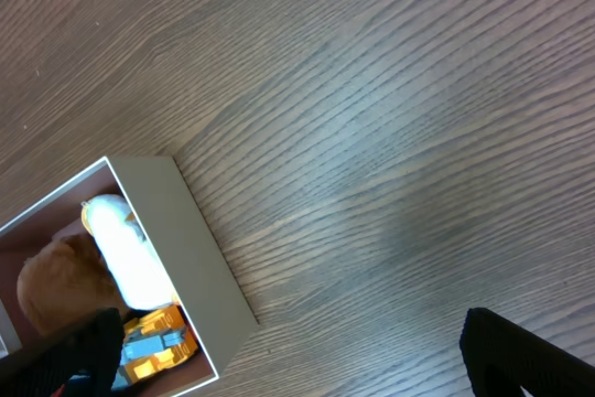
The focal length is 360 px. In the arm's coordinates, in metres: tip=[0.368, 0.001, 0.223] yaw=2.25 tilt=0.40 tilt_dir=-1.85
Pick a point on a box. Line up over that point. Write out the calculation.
Box: pixel (143, 178)
Spot straight below the gripper: (349, 210)
Error right in the picture ≈ -0.170 m
Error up in the picture ≈ 0.028 m
Picture right, in the arm's axes = (cos(yaw), sin(yaw)) = (cos(2.25), sin(2.25)) = (-0.628, 0.778)
Picture up, in the arm's axes = (-sin(yaw), cos(yaw)) = (-0.778, -0.628)
Move = error right · picture right + error up · picture up = -0.170 · (-0.628, 0.778) + 0.028 · (-0.778, -0.628) = (0.085, -0.150) m
Goal = tip + move = (0.368, 0.001) + (0.085, -0.150) = (0.453, -0.149) m
Length of the move = √(0.085² + (-0.150)²) = 0.172 m
Lined up to begin with (within 0.02 m)? 0.172 ≥ 0.02, so no
